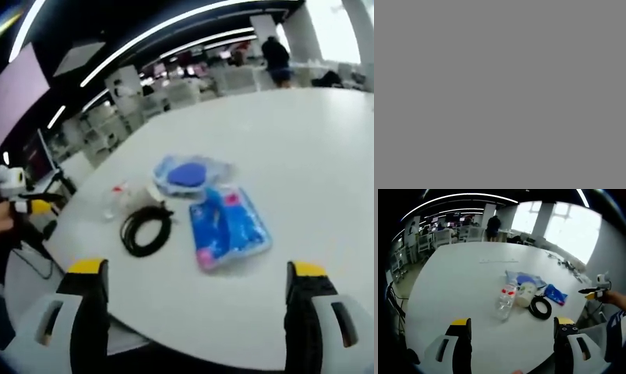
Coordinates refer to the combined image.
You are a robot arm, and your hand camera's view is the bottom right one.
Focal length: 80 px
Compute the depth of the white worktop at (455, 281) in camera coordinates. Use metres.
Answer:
Approximately 0.317m.
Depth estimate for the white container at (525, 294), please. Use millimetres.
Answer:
Depth: 280mm.
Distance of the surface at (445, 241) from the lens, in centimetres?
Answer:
It's 152.6cm away.
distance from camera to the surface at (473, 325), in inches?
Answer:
I'd say 8.0in.
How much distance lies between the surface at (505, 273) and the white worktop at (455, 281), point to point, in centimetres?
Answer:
roughly 26.5cm
